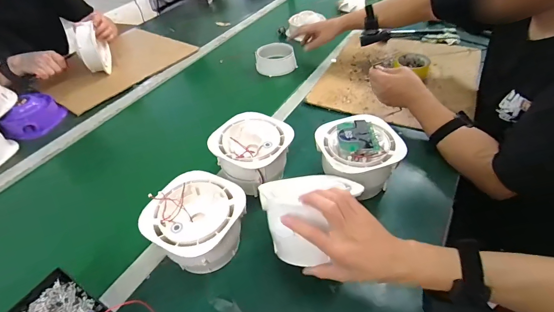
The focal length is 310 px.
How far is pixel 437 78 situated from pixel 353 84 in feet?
0.777

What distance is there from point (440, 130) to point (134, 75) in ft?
2.980

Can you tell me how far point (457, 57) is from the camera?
36.85 inches

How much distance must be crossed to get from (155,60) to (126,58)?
0.100 metres

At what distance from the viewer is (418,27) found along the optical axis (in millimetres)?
1103

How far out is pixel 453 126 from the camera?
24.14 inches

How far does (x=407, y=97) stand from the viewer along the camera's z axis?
64.3cm

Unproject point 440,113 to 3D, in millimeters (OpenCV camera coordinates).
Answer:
(328, -86, 619)

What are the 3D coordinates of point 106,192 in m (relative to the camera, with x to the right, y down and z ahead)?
(-0.533, 0.115, 0.965)

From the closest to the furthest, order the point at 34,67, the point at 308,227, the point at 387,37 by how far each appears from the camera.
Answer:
the point at 308,227 → the point at 34,67 → the point at 387,37

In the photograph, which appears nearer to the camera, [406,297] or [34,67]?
[406,297]

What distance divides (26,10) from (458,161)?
1453 millimetres

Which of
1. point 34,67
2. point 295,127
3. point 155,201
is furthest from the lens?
point 34,67

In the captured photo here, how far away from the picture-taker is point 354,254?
14.26 inches

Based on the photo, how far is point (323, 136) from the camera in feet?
1.866

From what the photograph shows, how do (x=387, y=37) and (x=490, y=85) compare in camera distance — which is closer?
(x=490, y=85)

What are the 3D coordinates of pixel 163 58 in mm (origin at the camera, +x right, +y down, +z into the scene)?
(-393, -335, 1066)

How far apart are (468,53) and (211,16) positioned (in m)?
1.117

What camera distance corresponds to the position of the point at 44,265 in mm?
786

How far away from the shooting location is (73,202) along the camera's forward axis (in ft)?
2.911

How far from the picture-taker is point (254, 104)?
1.095 meters

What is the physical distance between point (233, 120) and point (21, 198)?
2.057 feet

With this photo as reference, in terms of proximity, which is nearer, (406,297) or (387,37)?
(406,297)
